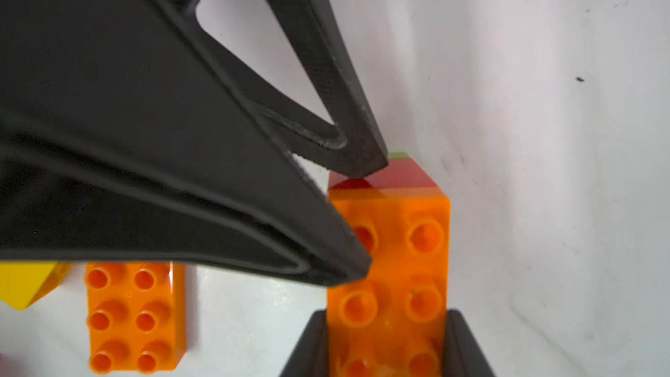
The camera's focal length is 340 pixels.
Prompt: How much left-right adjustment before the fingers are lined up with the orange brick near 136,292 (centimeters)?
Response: left by 9.5 cm

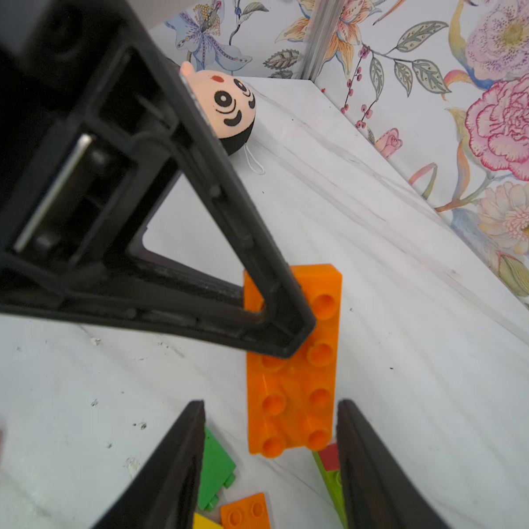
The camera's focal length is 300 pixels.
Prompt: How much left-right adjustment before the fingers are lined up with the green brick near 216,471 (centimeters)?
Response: left by 3.8 cm

